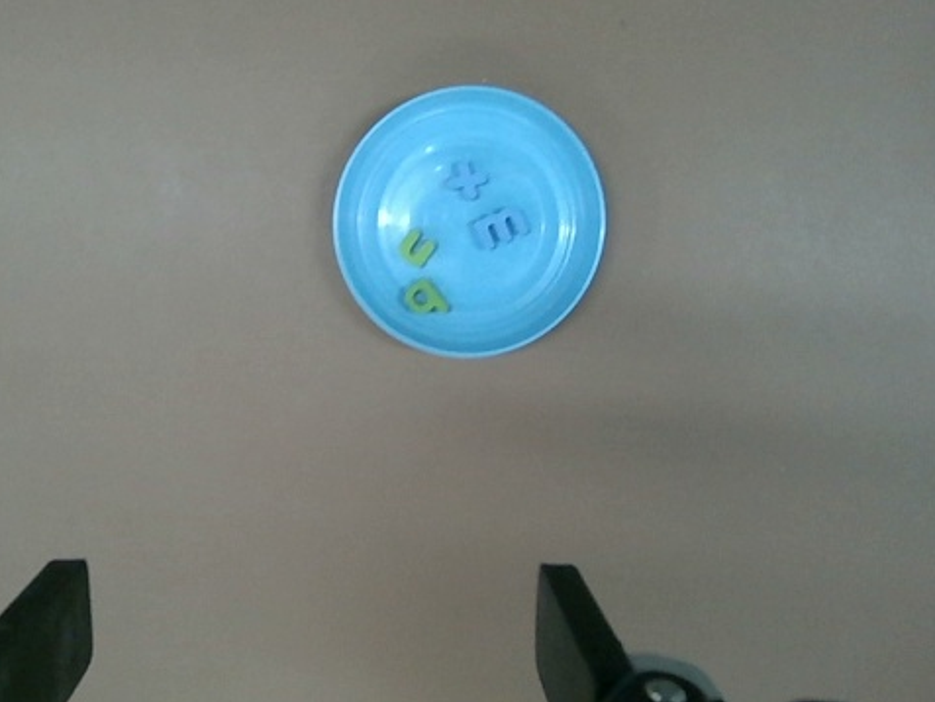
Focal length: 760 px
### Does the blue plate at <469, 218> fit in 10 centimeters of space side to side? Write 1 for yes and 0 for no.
0

